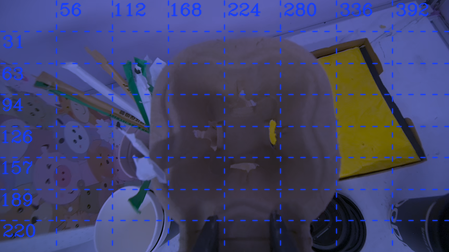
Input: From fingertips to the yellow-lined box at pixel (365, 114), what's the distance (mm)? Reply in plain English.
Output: 288 mm, roughly.
